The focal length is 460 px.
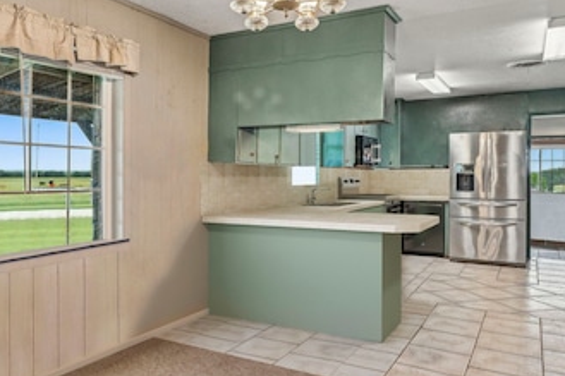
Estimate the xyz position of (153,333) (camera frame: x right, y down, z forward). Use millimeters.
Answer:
(-1038, 1159, 3591)

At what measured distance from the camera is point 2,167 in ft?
8.28

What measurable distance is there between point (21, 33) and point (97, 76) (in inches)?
28.9

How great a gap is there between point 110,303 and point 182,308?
0.82 metres

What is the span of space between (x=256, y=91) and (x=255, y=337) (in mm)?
2057

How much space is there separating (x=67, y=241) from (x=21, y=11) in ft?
4.78

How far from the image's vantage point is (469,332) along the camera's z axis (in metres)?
3.90

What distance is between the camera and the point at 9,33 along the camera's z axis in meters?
2.44

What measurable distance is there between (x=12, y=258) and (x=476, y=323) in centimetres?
365

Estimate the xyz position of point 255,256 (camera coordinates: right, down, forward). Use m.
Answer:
(-0.26, 0.60, 4.02)

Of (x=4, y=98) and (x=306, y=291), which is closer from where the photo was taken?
(x=4, y=98)

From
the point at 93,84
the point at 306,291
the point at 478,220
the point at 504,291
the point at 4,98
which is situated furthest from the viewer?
the point at 478,220

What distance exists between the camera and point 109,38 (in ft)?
10.0

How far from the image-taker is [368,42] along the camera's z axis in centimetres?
360

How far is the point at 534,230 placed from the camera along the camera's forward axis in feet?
29.8

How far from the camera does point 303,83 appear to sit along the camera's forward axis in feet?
12.6

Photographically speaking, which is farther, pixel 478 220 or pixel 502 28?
pixel 478 220

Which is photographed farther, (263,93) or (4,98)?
(263,93)

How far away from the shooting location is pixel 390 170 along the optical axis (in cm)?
811

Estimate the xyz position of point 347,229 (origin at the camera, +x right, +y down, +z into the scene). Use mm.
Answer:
(474, 314, 3579)

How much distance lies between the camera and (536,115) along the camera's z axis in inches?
288

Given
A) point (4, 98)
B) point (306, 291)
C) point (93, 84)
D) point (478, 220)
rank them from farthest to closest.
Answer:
point (478, 220) > point (306, 291) > point (93, 84) > point (4, 98)

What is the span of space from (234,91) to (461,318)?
285cm
